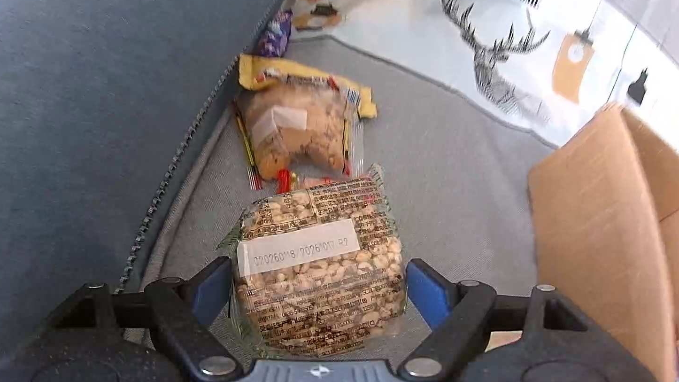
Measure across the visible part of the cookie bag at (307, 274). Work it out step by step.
Physical size ≈ 7.1 cm
Edges: (232, 296), (401, 247)
Size in the image = sqrt((401 - 232)^2 + (296 - 247)^2) = 176 px
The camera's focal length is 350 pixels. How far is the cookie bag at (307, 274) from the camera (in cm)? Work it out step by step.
Depth = focal length * physical size / size in the image = 350 * 7.1 / 176 = 14.1 cm
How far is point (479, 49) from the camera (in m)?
0.428
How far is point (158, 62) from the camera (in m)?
0.142
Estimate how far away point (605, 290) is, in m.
0.180
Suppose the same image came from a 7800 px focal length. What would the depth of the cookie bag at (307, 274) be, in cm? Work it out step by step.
Depth = focal length * physical size / size in the image = 7800 * 7.1 / 176 = 314.7 cm
